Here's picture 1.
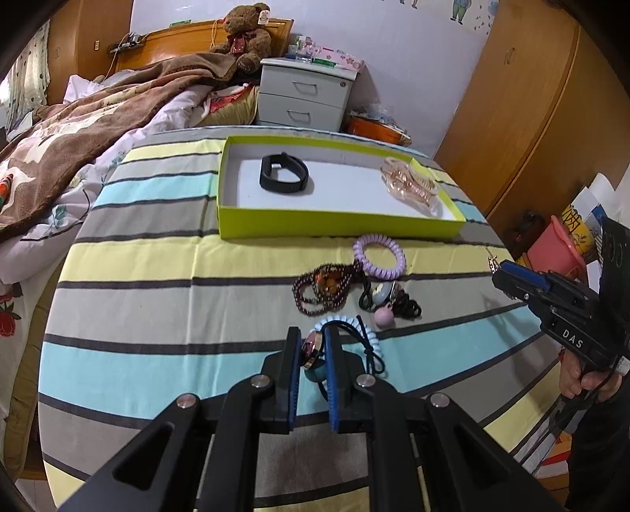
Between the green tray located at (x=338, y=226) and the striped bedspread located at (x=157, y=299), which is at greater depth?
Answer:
The green tray.
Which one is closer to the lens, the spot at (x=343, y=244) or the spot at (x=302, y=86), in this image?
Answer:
The spot at (x=343, y=244).
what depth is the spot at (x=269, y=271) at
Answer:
~18.8 cm.
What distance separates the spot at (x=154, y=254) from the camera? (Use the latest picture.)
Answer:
~17.2 cm.
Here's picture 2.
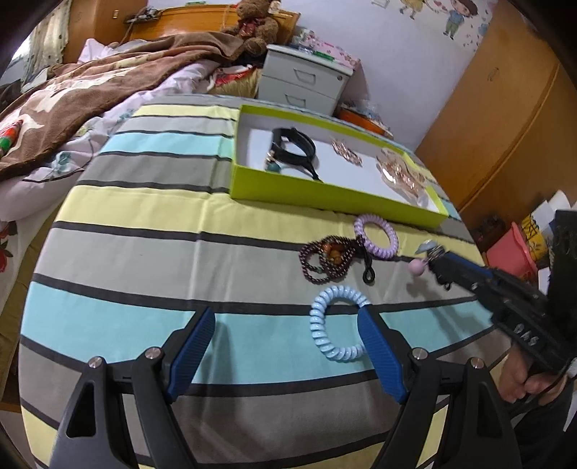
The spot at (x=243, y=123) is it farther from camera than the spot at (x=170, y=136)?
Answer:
Yes.
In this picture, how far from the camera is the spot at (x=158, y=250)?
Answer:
~13.8 cm.
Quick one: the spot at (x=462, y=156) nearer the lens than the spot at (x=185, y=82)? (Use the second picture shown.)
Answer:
No.
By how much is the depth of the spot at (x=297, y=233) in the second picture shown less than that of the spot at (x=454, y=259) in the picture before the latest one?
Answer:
6.8 cm.
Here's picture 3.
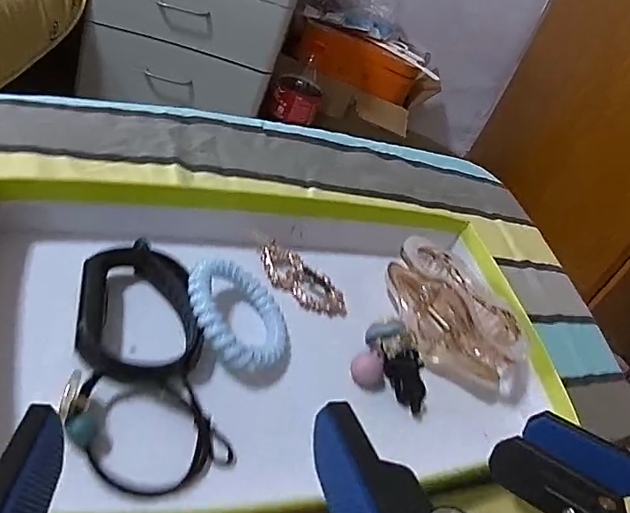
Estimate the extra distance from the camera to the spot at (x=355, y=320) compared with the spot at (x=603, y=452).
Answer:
~9.8 cm.
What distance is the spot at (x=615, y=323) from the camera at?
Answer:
~82.9 cm.
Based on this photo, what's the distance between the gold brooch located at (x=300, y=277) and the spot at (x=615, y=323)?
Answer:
~77.1 cm.
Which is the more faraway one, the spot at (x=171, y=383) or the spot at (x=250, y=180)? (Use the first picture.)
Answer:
The spot at (x=250, y=180).
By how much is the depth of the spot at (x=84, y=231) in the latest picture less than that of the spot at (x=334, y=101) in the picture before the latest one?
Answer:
59.2 cm.
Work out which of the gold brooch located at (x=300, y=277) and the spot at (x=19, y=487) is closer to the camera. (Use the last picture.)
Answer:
The spot at (x=19, y=487).
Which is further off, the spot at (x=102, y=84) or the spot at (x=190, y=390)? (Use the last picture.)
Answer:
The spot at (x=102, y=84).
